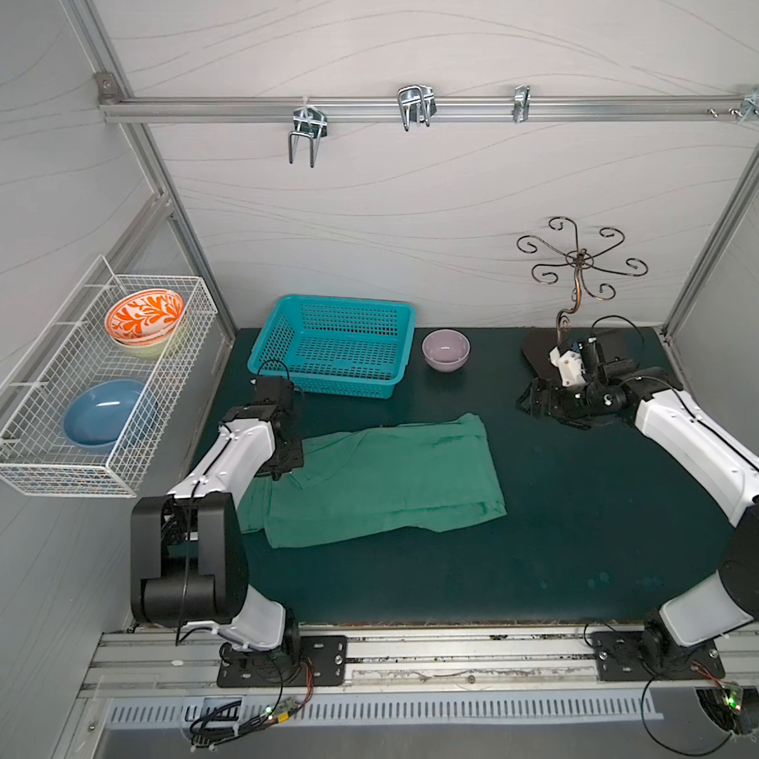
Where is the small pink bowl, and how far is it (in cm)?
(445, 350), 114.5 cm
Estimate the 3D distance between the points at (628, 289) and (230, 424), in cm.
97.6
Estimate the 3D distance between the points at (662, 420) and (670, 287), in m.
0.735
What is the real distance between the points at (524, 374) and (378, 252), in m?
0.466
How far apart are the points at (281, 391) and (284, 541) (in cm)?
31.2
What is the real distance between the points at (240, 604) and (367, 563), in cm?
42.5
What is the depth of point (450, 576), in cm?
84.8
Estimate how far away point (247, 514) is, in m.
0.877
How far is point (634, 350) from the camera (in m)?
0.694
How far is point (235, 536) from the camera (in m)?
0.469
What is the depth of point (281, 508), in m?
0.867
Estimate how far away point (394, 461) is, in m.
0.954
